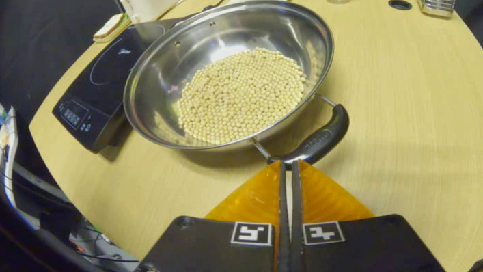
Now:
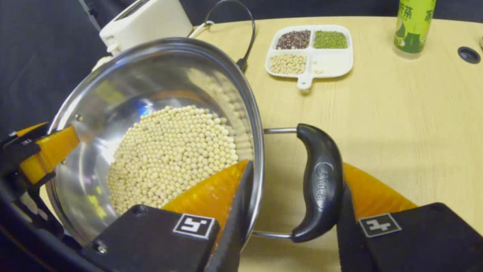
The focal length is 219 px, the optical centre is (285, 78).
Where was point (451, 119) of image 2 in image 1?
[356, 38]
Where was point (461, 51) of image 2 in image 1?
[394, 3]
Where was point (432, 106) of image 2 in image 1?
[340, 29]
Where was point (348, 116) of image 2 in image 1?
hidden
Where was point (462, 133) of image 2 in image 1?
[364, 48]
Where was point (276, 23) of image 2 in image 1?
out of view
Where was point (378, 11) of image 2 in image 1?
out of view
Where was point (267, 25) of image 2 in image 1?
out of view
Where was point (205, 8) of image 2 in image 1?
out of view
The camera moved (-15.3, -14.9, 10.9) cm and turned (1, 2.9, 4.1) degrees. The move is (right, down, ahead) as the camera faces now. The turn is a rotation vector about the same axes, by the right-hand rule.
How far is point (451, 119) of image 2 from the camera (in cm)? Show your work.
In image 1: (356, 38)
Lens distortion: too large to triangulate
Depth by eye ≈ 25.4 cm
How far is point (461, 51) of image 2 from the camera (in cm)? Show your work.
In image 1: (394, 3)
Lens distortion: too large to triangulate
Depth by eye ≈ 34.6 cm
